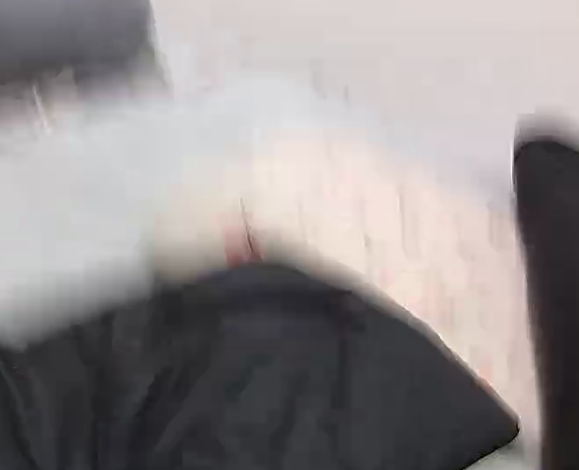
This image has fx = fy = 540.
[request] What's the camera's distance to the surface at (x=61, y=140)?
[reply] 319mm.
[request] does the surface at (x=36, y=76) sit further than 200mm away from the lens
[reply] Yes.
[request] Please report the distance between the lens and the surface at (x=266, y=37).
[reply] 514mm.
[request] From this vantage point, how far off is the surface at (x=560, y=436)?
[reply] 187mm.
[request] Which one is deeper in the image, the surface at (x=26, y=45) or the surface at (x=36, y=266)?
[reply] The surface at (x=26, y=45).
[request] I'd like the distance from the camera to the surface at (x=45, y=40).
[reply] 375mm.
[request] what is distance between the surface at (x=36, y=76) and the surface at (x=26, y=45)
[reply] 28mm.
